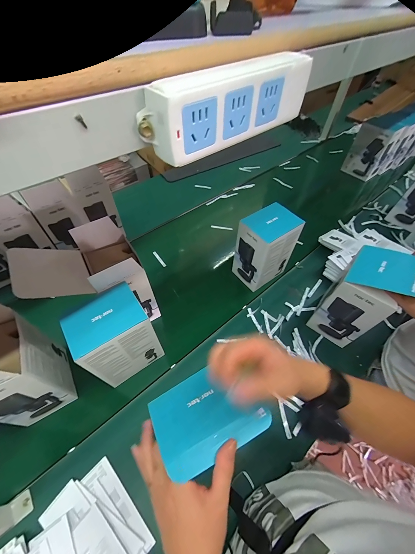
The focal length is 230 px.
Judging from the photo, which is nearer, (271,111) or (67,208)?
(271,111)

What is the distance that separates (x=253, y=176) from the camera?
4.153 feet

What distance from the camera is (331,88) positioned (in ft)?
4.529

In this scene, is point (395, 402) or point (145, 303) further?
point (145, 303)

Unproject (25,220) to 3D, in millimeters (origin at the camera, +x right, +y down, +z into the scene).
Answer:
(-517, -162, 648)

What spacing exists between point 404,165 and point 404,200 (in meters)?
0.594

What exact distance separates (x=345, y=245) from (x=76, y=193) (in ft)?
3.025

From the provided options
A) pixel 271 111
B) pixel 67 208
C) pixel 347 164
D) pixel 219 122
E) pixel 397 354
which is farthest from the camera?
pixel 347 164

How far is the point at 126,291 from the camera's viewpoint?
50.6 centimetres

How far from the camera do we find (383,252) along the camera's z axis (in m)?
0.555

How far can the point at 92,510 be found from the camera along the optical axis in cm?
45.0

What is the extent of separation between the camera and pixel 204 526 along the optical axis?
228 mm

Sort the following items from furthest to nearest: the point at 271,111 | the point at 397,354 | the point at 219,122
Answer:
the point at 397,354, the point at 271,111, the point at 219,122

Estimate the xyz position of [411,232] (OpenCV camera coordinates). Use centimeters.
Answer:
(85.6, -18.8, 95.6)

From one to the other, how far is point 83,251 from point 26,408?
36.3 cm

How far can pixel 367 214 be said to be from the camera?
1042 millimetres

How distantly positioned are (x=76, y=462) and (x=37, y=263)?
17.32 inches

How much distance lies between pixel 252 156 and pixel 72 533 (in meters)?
1.499

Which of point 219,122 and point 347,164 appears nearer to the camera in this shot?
point 219,122

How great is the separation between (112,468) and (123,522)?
0.297ft

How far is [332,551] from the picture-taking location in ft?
0.806

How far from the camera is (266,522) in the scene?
32.6 centimetres

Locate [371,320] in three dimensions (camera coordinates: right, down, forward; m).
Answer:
(0.384, 0.102, 0.532)
